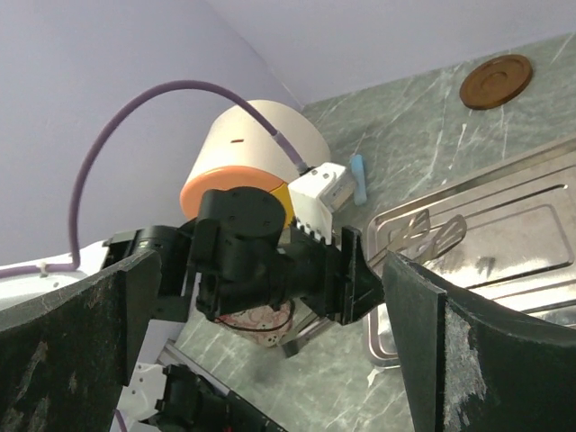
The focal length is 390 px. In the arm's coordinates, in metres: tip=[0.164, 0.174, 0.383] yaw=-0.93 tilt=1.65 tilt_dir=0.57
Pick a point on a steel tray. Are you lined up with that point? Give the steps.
Steel tray: at (554, 256)
Where the gripper would land if lowered vertically: below the image
Gap right in the image ≈ 0.093 m
Gap up in the image ≈ 0.189 m
Image right, in the arm's axes = (cos(yaw), sin(yaw)) = (cos(-0.93), sin(-0.93)) = (0.598, -0.802)
Image up, in the arm's axes = (-sin(yaw), cos(yaw)) = (0.802, 0.598)
Move = gap right × image right + gap up × image up = 0.093 × (0.598, -0.802) + 0.189 × (0.802, 0.598) = (0.207, 0.038) m
Goal = tip + move = (0.164, 0.174) + (0.207, 0.038) = (0.371, 0.212) m
Length of the move = √(0.207² + 0.038²) = 0.210 m
Lined up (within 0.02 m)? 0.210 ≥ 0.02, so no
